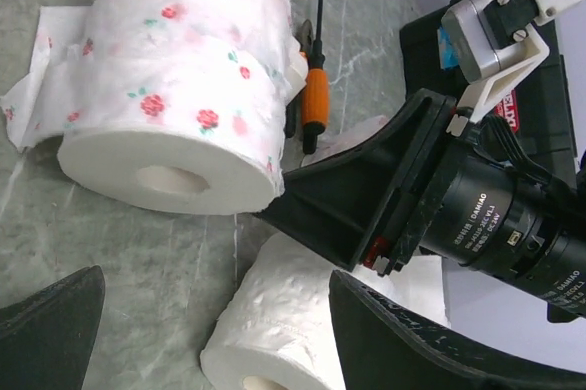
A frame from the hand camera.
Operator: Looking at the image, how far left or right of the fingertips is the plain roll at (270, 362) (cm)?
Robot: Right 2.7cm.
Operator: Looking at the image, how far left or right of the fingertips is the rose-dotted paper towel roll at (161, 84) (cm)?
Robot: Left 2.4cm.
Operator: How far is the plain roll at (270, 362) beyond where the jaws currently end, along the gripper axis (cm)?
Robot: 1.4cm.
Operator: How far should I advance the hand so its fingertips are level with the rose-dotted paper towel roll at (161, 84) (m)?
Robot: 0.074m.
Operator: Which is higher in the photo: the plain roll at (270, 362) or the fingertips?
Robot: The fingertips.
